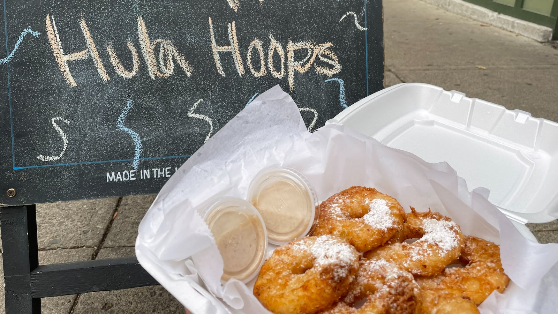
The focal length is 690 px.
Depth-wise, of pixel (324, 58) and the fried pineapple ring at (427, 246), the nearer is the fried pineapple ring at (427, 246).
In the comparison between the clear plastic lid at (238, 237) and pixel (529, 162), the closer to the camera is the clear plastic lid at (238, 237).
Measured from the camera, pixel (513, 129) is 0.682 metres away.
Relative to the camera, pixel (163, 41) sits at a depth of 0.732 metres.
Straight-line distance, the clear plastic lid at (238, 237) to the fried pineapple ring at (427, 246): 0.150 metres.
